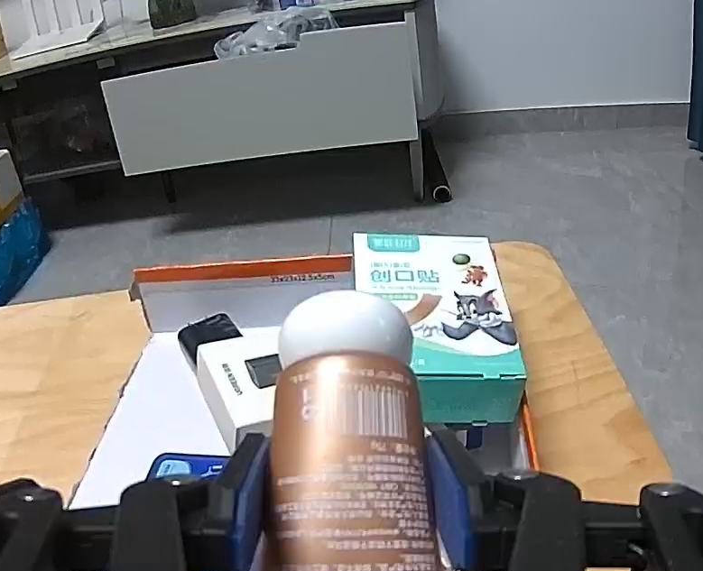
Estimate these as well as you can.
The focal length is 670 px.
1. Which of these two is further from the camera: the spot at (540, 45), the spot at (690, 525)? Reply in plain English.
The spot at (540, 45) is farther.
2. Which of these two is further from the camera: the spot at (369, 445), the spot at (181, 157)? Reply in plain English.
The spot at (181, 157) is farther.
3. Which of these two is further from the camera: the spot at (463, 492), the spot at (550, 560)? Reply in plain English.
The spot at (463, 492) is farther.
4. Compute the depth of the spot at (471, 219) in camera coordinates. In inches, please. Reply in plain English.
54.0 inches from the camera.
